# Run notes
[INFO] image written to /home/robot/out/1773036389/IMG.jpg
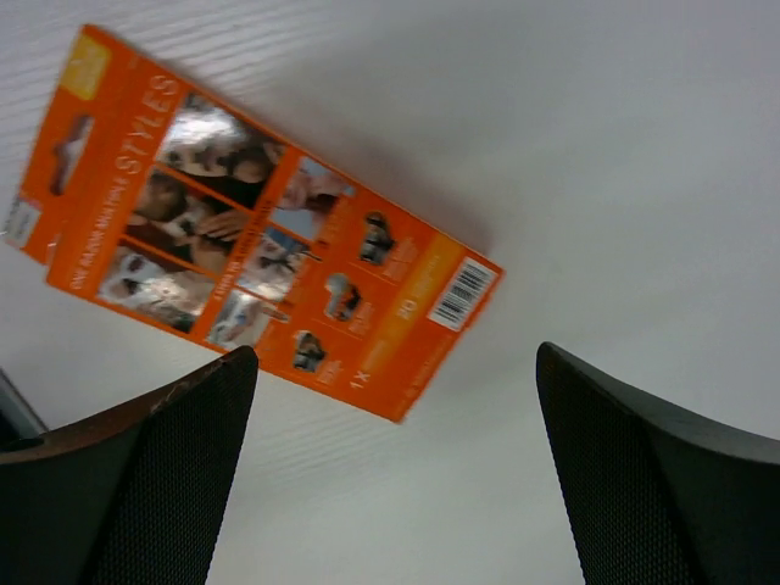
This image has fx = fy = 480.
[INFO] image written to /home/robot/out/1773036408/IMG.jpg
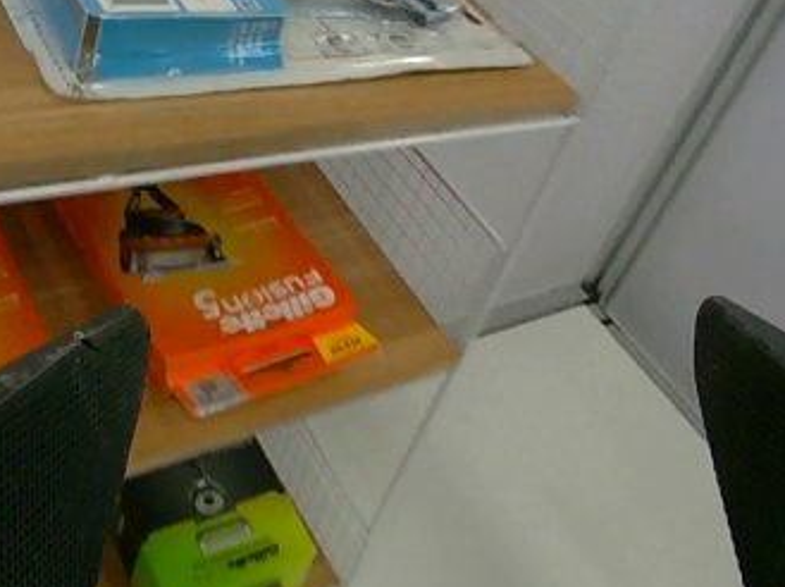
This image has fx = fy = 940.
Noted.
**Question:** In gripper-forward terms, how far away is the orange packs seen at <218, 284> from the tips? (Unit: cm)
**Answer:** 17.0 centimeters

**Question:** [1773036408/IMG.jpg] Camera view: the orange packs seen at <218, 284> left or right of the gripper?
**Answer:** left

